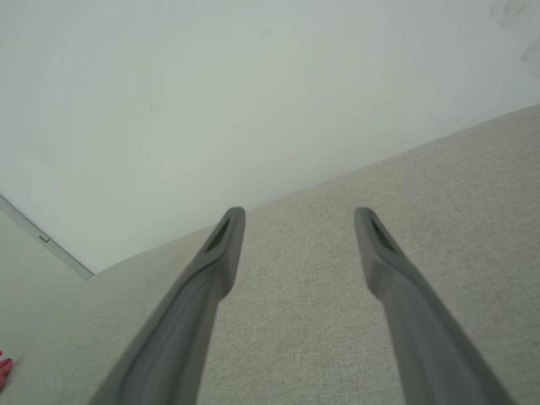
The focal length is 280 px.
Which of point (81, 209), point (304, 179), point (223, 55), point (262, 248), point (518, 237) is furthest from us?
point (81, 209)

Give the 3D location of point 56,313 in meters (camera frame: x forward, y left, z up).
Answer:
(0.635, 0.471, -0.246)

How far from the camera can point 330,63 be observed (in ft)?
1.75

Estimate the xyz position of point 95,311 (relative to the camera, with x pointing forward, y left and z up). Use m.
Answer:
(0.508, 0.307, -0.193)

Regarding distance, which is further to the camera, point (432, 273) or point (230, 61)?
point (230, 61)

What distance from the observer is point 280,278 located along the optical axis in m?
0.32

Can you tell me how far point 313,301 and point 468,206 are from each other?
0.19m

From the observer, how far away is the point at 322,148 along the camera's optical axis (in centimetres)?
62.9

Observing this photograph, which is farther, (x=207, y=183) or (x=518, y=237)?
(x=207, y=183)

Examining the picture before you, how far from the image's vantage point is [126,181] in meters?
0.78

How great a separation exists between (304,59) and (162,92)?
321 millimetres

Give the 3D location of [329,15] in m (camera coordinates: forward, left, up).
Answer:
(0.493, -0.110, 0.348)

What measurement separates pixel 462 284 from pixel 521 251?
0.186ft

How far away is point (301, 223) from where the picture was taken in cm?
39.3

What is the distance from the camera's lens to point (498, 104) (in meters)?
0.51

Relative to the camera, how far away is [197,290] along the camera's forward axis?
0.08 meters

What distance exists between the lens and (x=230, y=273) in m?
0.09

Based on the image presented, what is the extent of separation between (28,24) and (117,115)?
247 millimetres

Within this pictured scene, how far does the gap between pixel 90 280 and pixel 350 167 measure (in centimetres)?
69.6

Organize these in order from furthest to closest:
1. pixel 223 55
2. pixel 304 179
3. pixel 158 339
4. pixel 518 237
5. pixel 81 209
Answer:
1. pixel 81 209
2. pixel 304 179
3. pixel 223 55
4. pixel 518 237
5. pixel 158 339

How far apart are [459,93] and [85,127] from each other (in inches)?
34.04

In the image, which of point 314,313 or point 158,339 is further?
point 314,313

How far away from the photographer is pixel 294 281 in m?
0.30
